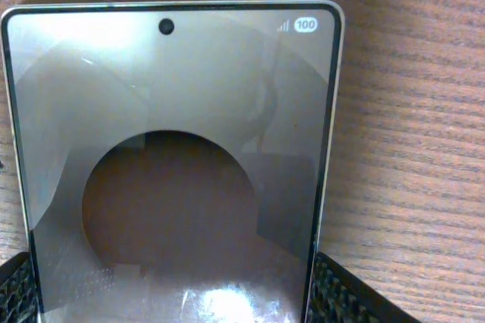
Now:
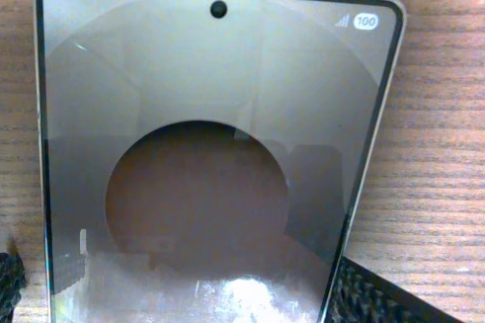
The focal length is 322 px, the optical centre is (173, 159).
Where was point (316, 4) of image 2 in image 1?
moved
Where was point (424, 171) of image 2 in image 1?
[473, 98]
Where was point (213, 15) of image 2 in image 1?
moved
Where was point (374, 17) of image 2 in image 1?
moved
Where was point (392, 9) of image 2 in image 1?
moved
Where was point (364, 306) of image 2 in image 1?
on the gripper
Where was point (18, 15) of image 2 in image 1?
out of view
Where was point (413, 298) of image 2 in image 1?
on the gripper
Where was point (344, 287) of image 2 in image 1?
on the gripper
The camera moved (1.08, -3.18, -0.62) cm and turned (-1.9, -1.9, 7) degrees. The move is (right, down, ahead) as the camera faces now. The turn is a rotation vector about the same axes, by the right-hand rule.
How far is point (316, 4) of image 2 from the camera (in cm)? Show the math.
In image 1: it moved, so can't triangulate
Depth by eye ≈ 7.5 cm
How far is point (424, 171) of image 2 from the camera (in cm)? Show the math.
In image 1: (473, 98)
Lens distortion: small
With the camera's turn undone = (473, 98) rotated by (1.9, 1.9, -7) degrees = (486, 46)
Disparity in y = 46 - 171 = -125 px
Pixels from centre = 46 - 159 = -113 px
Depth = (focal length * move down - pixels from centre * move ahead) / disparity = (322 * (-3.18) - (-113) * (-0.62)) / (-125) = (-1023.96 - 70.06) / (-125) = -1094.02 / (-125) = 8.8 cm
